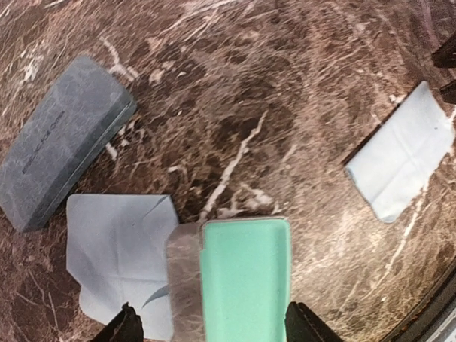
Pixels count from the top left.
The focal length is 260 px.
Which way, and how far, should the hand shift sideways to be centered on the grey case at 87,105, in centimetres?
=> 9.6 cm left.
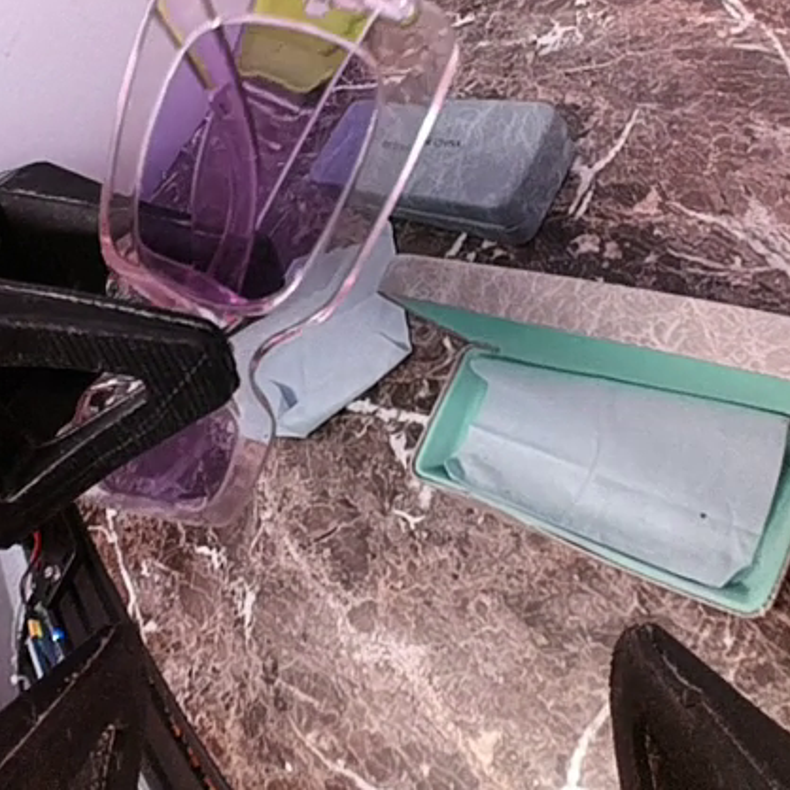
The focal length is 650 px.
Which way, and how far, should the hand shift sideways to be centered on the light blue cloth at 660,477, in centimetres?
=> 10.4 cm right.
